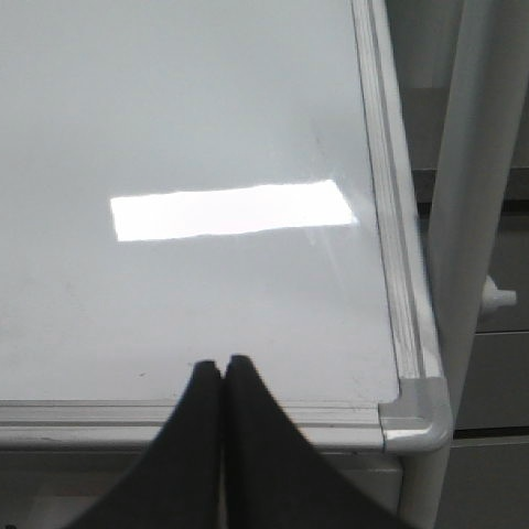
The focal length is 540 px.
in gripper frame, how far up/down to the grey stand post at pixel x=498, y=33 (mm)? up 76 mm
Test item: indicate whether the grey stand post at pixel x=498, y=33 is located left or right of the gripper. right
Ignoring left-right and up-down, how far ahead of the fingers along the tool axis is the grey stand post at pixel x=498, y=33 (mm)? 101 mm
